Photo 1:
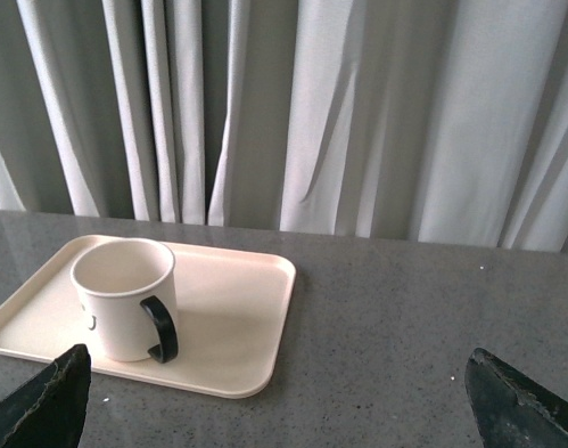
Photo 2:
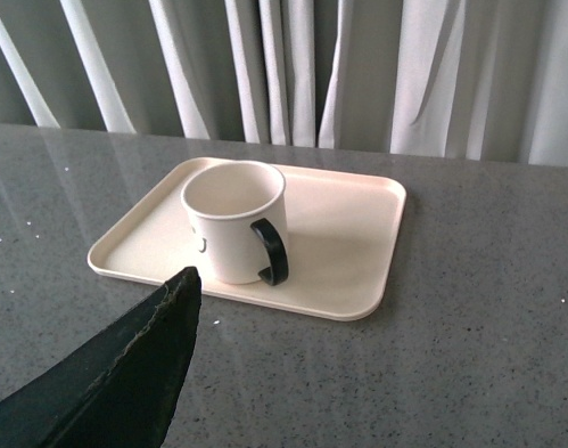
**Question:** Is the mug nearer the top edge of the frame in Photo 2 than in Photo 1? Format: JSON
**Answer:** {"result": "yes"}

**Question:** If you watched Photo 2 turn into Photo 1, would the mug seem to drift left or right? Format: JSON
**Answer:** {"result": "left"}

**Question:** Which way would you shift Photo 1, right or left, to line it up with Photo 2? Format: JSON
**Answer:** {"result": "right"}

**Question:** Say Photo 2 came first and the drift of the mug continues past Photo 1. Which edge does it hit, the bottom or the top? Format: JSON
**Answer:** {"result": "the bottom"}

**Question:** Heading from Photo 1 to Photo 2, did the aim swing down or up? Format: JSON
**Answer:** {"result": "down"}

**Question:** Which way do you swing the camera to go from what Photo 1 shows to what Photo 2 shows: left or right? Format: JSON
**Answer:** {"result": "left"}

